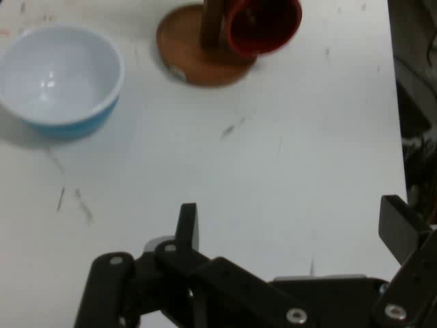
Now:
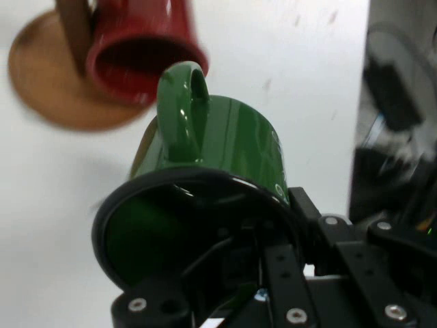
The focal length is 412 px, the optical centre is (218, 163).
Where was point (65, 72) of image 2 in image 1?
[194, 46]
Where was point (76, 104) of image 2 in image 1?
[204, 65]
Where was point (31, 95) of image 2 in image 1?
[173, 61]
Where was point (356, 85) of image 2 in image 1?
[389, 46]
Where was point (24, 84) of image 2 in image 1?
[168, 55]
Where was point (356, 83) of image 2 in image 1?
[389, 45]
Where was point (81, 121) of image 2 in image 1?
[207, 77]
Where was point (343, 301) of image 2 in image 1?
on the gripper
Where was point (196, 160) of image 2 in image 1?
out of view
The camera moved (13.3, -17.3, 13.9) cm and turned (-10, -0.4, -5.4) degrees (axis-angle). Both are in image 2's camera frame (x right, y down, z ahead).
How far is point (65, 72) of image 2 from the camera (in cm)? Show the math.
In image 1: (194, 46)
Lens distortion: small
With the camera's turn undone = (194, 46) rotated by (10, 0.4, 5.4) degrees = (211, -38)
Shift in x = 211 − 65 = 146 px
Pixels from centre = 211 − 218 = -7 px
Depth = (focal length × move right − pixels from centre × move ahead) ÷ shift = (412 × 13.3 − (-7) × 13.9) ÷ 146 = (5479.6 − (-97.3)) ÷ 146 = 5576.9 ÷ 146 = 38.2 cm
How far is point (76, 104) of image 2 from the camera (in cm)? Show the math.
In image 1: (204, 65)
Lens distortion: small
With the camera's turn undone = (204, 65) rotated by (10, 0.4, 5.4) degrees = (219, -16)
Shift in x = 219 − 76 = 143 px
Pixels from centre = 219 − 218 = 1 px
Depth = (focal length × move right − pixels from centre × move ahead) ÷ shift = (412 × 13.3 − 1 × 13.9) ÷ 143 = (5479.6 − 13.9) ÷ 143 = 5465.7 ÷ 143 = 38.2 cm
